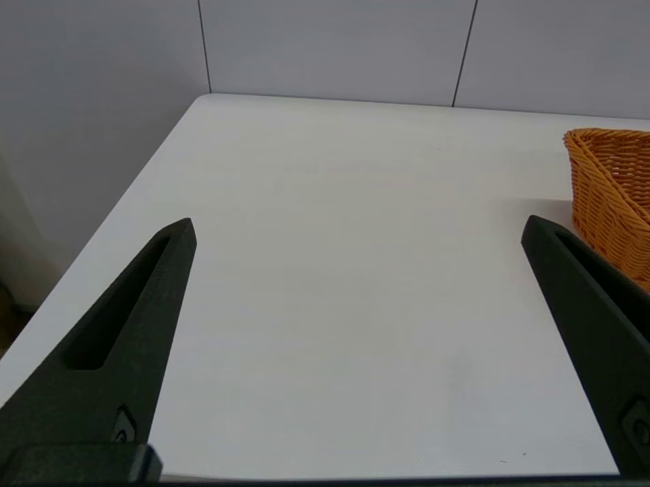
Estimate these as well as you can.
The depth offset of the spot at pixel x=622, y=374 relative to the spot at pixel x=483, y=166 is -49.3 centimetres.
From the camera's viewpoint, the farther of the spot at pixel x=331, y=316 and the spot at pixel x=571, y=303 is the spot at pixel x=331, y=316.
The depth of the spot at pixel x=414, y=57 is 67.7 centimetres.
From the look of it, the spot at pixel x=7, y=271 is 111.6 centimetres from the camera.
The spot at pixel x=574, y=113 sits 71.9 centimetres from the camera.
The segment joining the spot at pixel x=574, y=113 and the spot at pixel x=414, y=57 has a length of 29.0 centimetres.
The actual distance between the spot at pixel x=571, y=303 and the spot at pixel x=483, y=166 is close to 51.1 centimetres.
